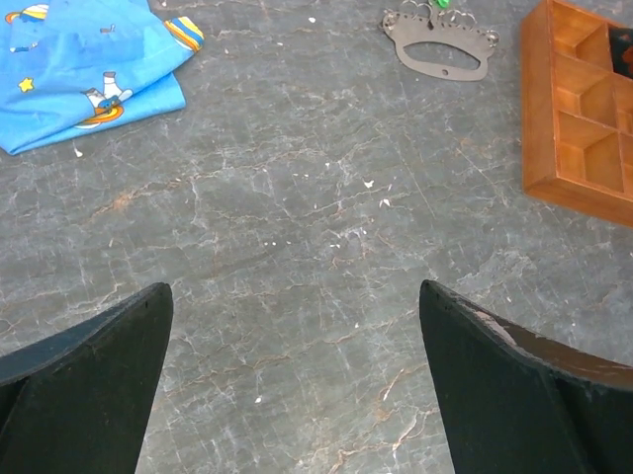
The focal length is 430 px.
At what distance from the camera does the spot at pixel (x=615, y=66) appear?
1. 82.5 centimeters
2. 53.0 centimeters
2
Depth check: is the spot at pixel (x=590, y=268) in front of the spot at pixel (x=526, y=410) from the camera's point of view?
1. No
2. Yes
1
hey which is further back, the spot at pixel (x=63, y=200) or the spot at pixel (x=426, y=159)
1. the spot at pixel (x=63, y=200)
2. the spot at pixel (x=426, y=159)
2
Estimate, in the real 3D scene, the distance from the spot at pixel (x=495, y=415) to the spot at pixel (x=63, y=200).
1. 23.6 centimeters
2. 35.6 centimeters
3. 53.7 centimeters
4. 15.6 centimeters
2
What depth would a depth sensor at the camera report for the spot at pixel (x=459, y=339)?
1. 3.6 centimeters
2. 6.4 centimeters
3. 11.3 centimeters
3
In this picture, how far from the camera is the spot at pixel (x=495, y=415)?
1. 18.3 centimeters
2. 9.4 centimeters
2
